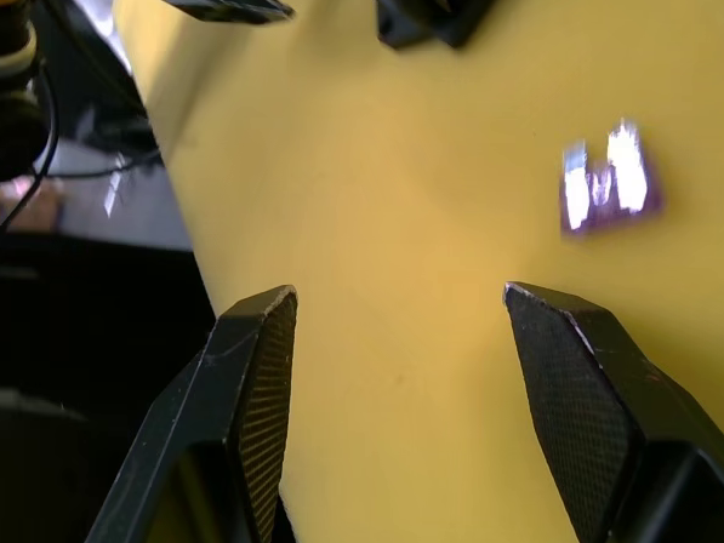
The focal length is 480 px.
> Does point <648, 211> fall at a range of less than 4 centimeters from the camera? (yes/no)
No.
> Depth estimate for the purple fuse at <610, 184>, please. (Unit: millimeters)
Approximately 96 millimeters.
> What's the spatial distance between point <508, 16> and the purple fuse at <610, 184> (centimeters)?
Approximately 5.6 centimeters.
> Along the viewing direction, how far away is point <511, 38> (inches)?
Approximately 4.7 inches.
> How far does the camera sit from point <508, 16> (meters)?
Approximately 0.121 meters.
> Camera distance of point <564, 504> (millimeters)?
Approximately 78 millimeters.
